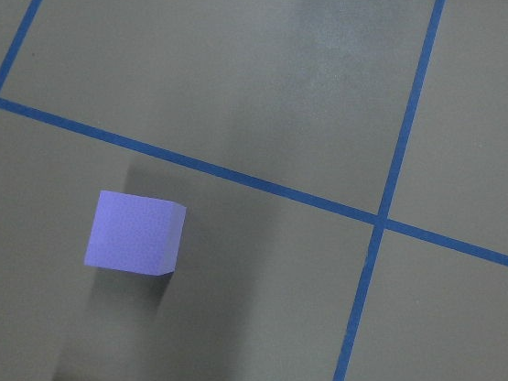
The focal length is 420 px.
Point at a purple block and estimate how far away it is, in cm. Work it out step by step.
Pixel: (135, 236)
Opposite edges: (92, 227), (178, 241)
Size in the image = sqrt((178 - 92)^2 + (241 - 227)^2) = 87 px
Physical size ≈ 7.3 cm
Depth = focal length * physical size / size in the image = 420 * 7.3 / 87 = 35.2 cm
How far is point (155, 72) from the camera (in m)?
0.431
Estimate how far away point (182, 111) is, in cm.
42.6
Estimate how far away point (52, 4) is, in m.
0.439
